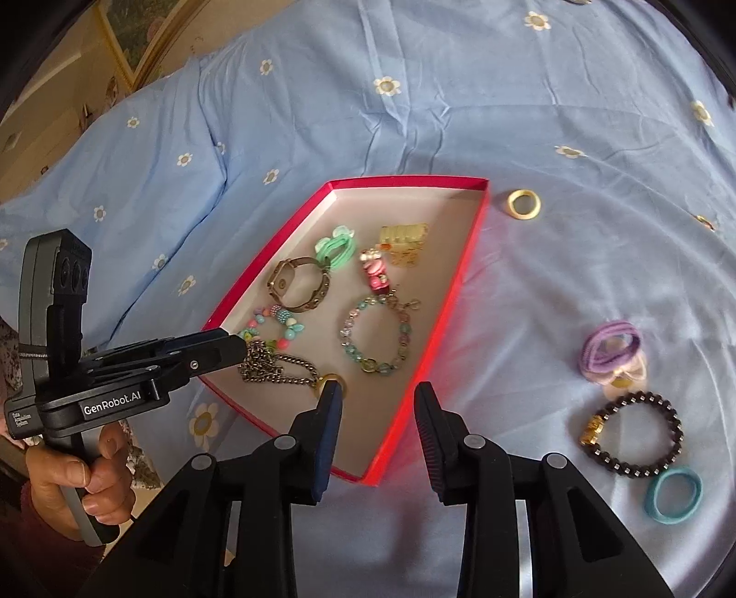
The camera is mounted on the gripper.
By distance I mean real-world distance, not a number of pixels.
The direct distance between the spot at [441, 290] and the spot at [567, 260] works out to 11.2 centimeters.
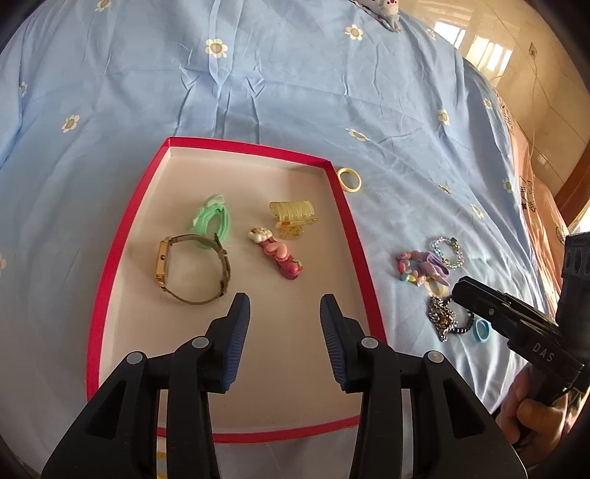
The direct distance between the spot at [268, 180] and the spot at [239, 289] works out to 14.1 centimeters.
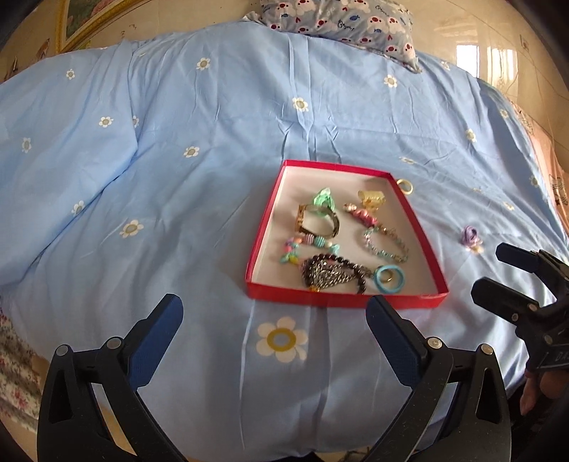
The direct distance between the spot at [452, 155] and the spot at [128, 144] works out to 101.8 centimeters.
